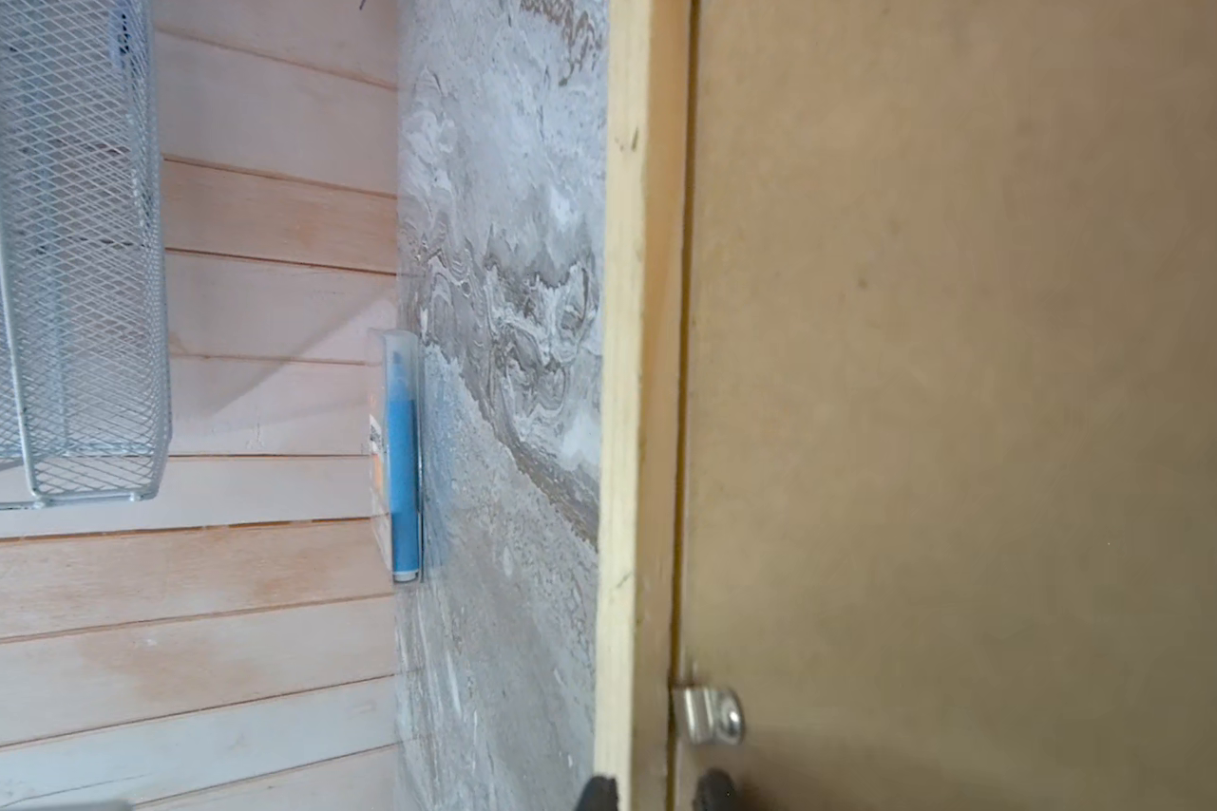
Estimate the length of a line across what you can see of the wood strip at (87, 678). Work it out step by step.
Physical size ~ 6.8 cm
Endpoints: (79, 632), (96, 727)
Size in the image = sqrt((96 - 79)**2 + (727 - 632)**2) = 97 px
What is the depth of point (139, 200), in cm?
35.5
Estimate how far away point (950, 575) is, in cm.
6.7
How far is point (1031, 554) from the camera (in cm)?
6.0
